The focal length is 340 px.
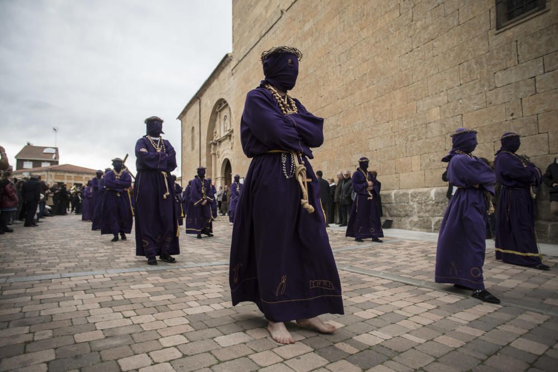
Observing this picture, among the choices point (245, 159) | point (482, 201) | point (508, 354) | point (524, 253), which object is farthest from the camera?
point (245, 159)

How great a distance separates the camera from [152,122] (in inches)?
214

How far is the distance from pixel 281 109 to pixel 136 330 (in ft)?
6.17

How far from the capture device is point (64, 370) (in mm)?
1813

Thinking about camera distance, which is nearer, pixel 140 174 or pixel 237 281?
pixel 237 281

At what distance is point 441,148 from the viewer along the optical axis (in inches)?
327

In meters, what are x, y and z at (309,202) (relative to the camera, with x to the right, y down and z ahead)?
(0.23, 0.12, 2.56)

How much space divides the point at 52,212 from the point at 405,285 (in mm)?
24269

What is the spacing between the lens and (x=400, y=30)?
936 centimetres

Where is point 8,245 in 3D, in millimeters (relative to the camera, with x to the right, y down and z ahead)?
(-5489, 1198, 6980)

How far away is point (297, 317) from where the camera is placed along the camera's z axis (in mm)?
2332

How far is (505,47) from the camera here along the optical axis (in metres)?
7.07

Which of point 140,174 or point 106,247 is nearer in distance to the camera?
point 140,174

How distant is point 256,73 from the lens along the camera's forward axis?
17812 millimetres

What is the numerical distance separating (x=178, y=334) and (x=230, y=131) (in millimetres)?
21670

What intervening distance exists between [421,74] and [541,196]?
4.09m

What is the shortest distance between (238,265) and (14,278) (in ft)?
9.88

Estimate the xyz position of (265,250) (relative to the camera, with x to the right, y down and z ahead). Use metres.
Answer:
(-0.09, 0.45, 2.38)

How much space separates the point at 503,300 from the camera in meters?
3.27

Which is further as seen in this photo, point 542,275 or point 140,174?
point 140,174

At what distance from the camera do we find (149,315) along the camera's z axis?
107 inches

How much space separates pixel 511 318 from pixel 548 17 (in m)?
6.38

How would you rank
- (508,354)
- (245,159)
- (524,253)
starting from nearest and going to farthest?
1. (508,354)
2. (524,253)
3. (245,159)
